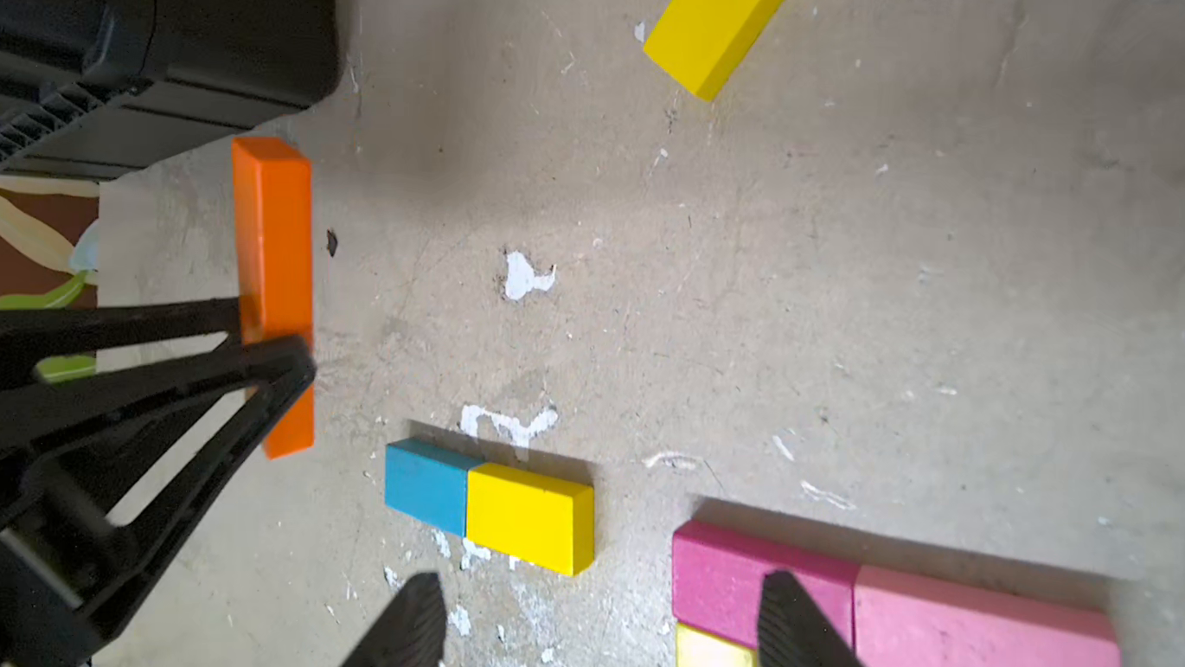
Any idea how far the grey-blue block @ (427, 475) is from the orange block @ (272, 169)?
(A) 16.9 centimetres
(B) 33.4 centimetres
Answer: (A) 16.9 centimetres
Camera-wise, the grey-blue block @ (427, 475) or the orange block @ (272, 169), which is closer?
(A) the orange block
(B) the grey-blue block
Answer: (A) the orange block
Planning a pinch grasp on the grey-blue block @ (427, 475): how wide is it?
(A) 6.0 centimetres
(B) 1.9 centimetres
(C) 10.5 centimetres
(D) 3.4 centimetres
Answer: (D) 3.4 centimetres
